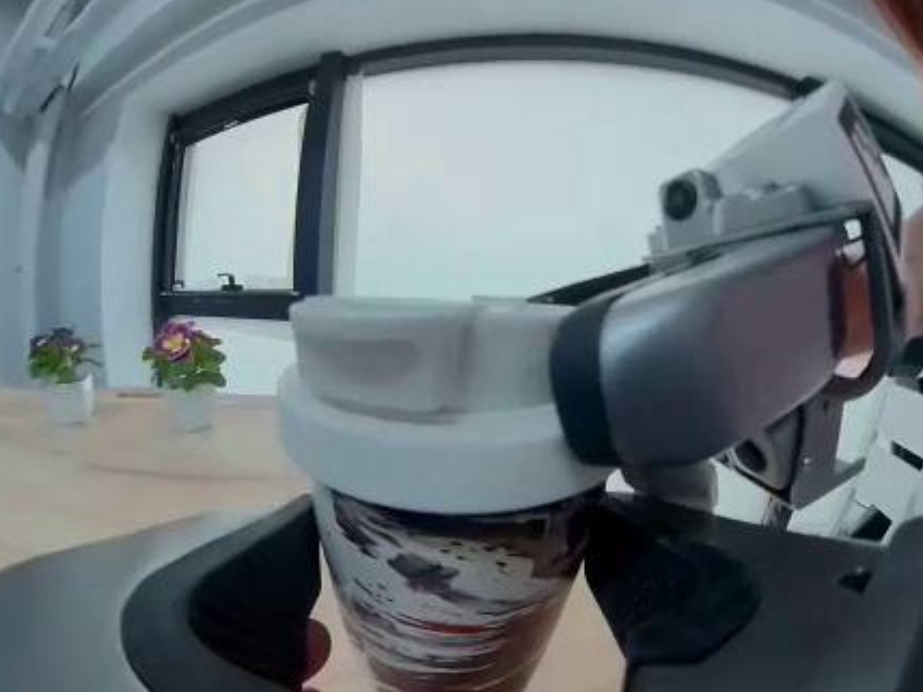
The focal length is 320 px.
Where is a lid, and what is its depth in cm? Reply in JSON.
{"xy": [417, 406], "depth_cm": 8.1}
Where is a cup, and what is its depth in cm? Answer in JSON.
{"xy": [451, 606], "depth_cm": 8.9}
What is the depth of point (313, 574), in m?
0.10
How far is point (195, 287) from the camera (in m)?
1.22
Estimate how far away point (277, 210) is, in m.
1.08
